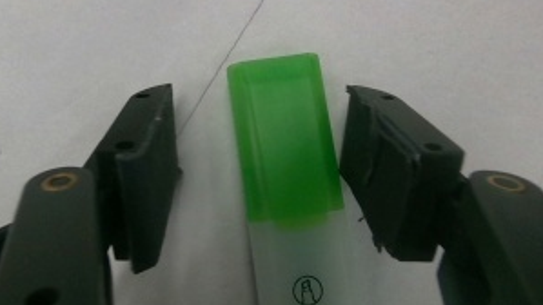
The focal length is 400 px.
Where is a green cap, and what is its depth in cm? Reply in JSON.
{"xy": [289, 167], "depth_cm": 9.3}
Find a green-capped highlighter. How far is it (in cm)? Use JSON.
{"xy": [296, 220], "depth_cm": 9.2}
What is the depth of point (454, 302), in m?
0.071
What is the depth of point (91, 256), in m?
0.056
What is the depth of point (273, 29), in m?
0.109
